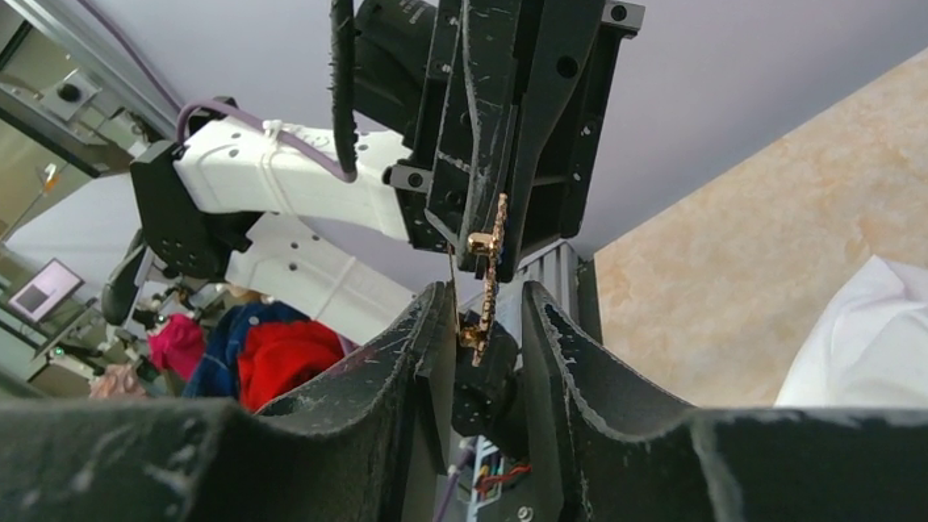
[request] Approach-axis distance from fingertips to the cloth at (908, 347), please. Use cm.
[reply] 4.5 centimeters
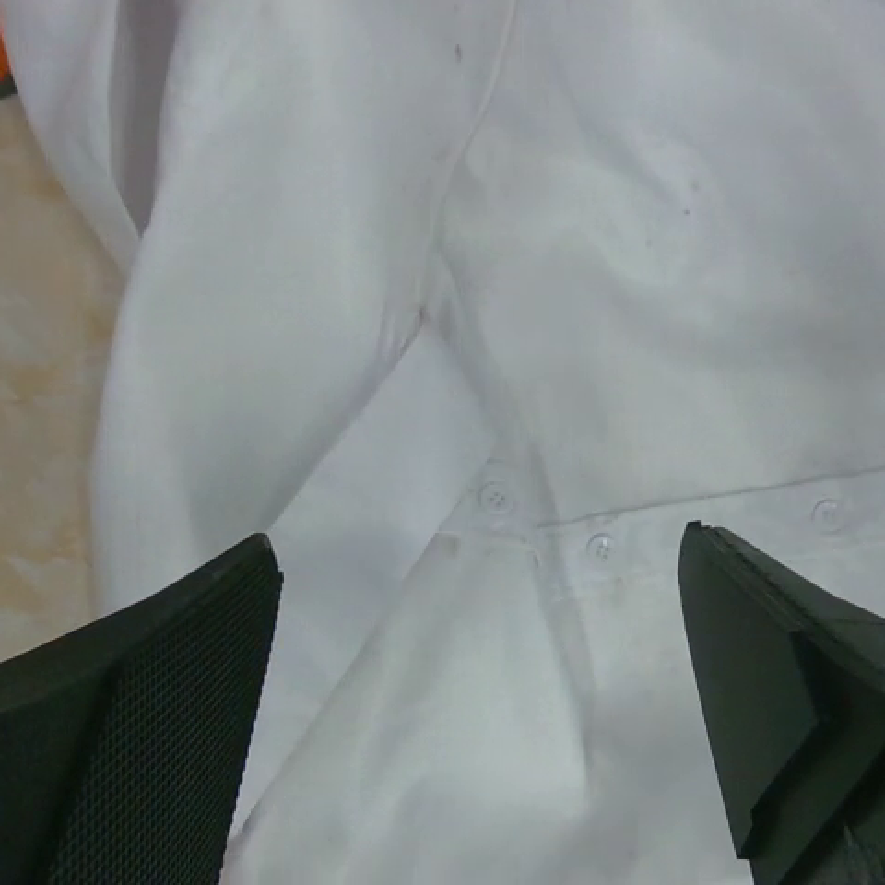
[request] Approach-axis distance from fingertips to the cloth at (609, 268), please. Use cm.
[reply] 16.4 centimeters
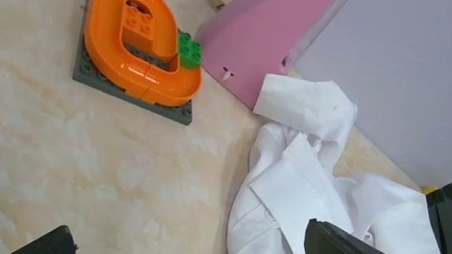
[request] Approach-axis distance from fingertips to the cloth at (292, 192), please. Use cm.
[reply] 16.7 centimeters
